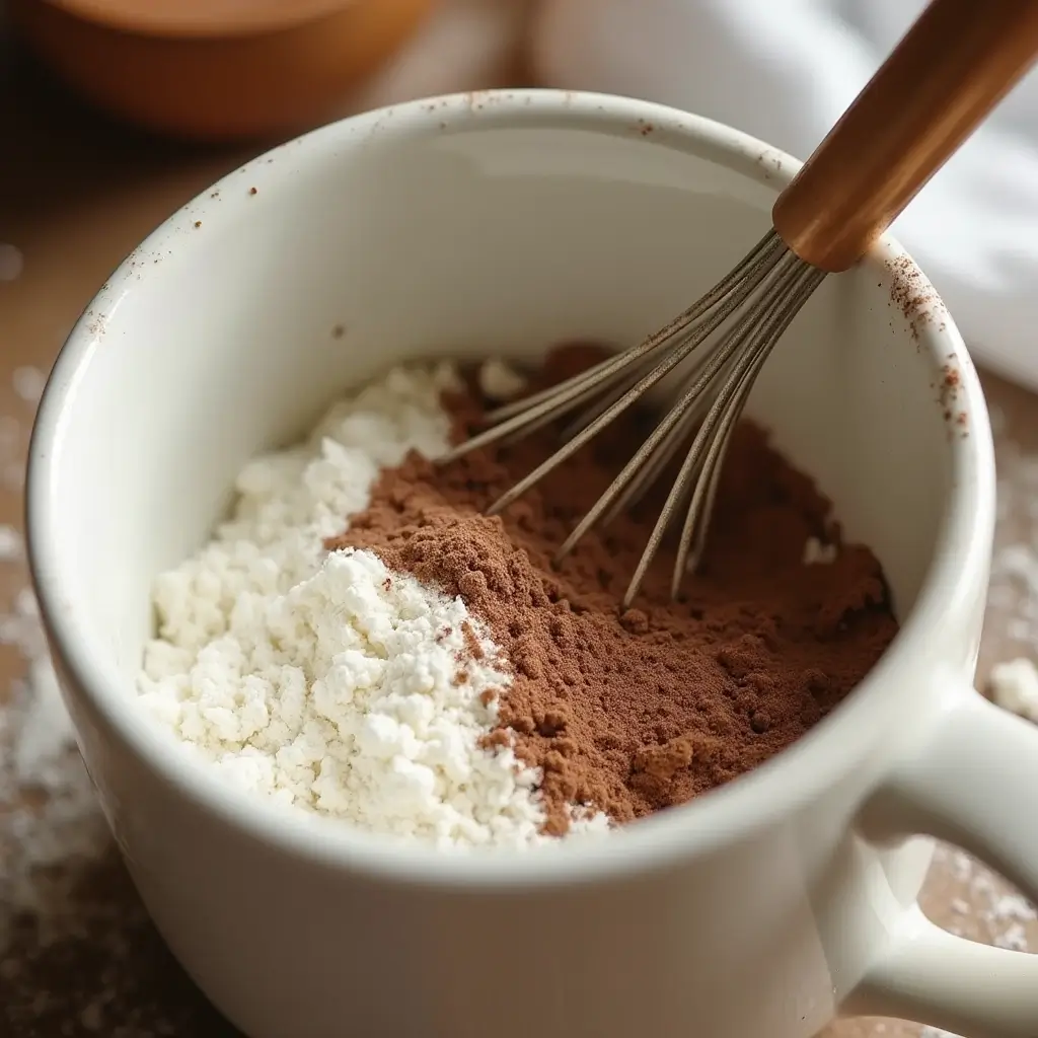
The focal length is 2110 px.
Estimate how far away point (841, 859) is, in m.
0.179
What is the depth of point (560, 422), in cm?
24.1
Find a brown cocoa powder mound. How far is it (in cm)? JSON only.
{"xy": [652, 653], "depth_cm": 21.0}
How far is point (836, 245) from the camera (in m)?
0.200
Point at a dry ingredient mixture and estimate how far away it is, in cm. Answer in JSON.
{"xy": [499, 628], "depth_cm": 20.4}
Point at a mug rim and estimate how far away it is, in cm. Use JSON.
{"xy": [651, 830], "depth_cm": 16.7}
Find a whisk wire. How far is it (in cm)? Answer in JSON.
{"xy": [723, 401], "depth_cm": 21.4}
